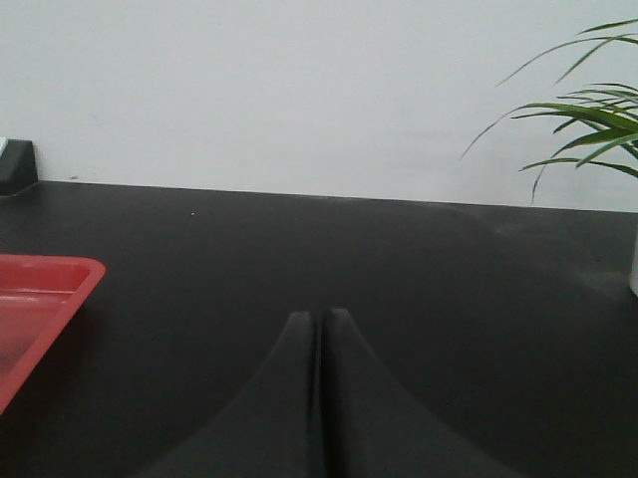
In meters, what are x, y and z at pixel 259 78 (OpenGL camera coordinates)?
(-0.095, 0.238, -0.809)

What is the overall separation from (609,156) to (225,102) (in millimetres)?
676

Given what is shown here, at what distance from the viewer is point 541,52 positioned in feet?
2.649

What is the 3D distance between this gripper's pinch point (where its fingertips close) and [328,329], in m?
0.014

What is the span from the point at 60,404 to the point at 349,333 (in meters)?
0.340

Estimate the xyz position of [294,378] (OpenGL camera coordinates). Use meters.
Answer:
(-0.004, -0.027, -0.085)

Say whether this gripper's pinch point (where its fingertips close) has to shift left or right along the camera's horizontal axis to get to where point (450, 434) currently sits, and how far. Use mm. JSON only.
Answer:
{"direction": "right", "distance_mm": 18}

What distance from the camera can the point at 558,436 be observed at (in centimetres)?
37.5

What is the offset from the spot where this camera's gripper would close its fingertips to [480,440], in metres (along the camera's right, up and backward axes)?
(0.120, -0.131, -0.245)

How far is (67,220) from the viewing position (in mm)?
694

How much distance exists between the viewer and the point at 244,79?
809 mm

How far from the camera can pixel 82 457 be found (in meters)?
0.320

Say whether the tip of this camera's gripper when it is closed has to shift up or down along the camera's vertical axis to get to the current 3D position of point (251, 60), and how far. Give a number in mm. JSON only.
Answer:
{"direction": "up", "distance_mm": 293}

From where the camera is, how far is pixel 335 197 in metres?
0.882

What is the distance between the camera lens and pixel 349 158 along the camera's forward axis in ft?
2.848

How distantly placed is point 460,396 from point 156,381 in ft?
0.812

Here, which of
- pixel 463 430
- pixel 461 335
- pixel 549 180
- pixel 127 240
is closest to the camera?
pixel 463 430

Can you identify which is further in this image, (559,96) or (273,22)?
(559,96)

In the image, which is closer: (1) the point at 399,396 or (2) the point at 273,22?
(1) the point at 399,396

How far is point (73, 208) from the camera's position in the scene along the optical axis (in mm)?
739

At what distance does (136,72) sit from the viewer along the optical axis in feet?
2.624

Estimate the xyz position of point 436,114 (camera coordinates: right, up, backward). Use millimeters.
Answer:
(202, 186, -844)

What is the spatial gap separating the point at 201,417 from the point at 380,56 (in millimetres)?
632

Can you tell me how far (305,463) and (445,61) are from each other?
83.0 cm

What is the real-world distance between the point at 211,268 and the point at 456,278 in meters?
0.300

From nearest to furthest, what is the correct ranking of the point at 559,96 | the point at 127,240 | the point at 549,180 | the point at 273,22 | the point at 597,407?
the point at 597,407
the point at 127,240
the point at 273,22
the point at 559,96
the point at 549,180

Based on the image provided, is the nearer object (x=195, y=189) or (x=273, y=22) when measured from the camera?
(x=273, y=22)
